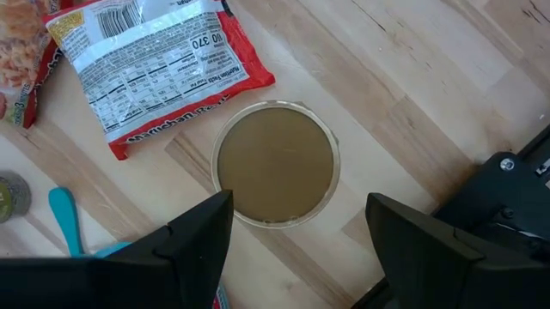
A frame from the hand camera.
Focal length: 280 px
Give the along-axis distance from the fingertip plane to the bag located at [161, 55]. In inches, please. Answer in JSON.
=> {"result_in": 4.2}
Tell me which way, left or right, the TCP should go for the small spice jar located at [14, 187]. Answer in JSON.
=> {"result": "left"}
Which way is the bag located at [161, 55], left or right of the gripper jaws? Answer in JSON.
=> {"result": "left"}
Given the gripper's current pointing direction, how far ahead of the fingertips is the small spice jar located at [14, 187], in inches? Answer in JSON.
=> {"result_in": 4.4}
